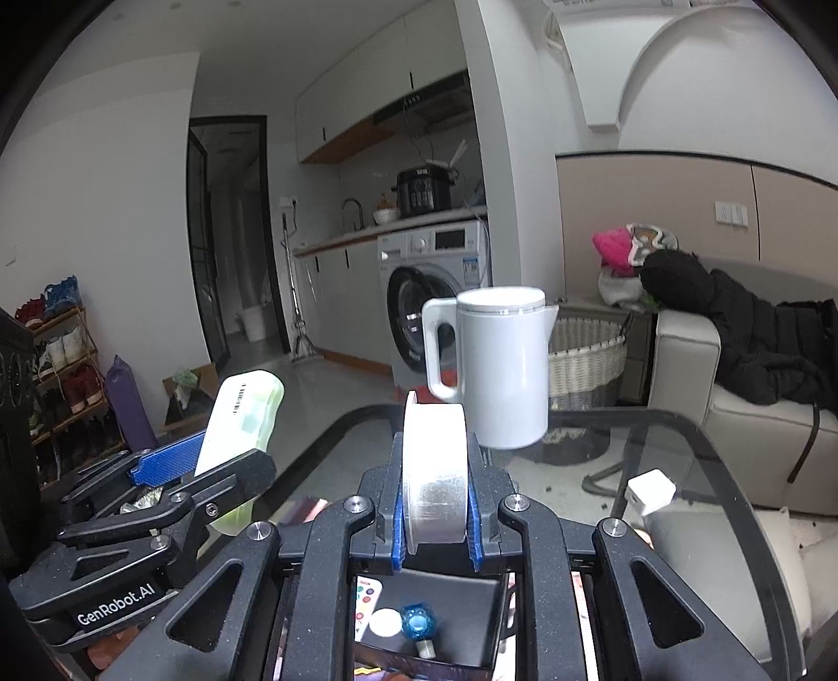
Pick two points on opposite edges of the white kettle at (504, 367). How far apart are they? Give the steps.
Real size: about 19.1 cm
Edge pixels: (425, 362), (548, 370)
Size in the image = sqrt((548 - 425)^2 + (370 - 362)^2) = 123 px
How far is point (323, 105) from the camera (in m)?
1.713
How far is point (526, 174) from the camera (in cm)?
106.8
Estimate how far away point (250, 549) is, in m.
0.060
